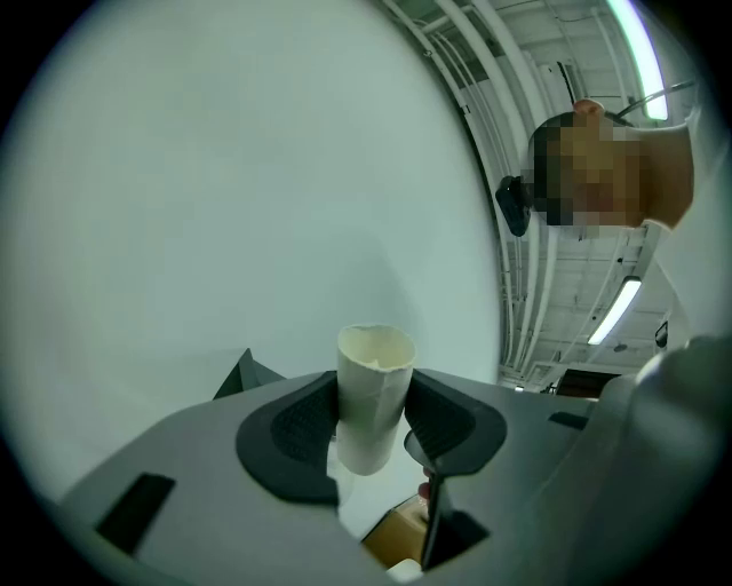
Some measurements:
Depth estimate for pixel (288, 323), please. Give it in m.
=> The camera is 0.212 m from pixel (288, 323).
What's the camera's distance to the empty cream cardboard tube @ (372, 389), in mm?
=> About 72 mm.
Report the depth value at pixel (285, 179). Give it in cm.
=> Estimated at 19.0 cm.
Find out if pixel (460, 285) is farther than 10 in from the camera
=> yes
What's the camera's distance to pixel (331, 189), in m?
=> Roughly 0.236 m from the viewpoint.
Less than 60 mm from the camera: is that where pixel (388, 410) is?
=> no
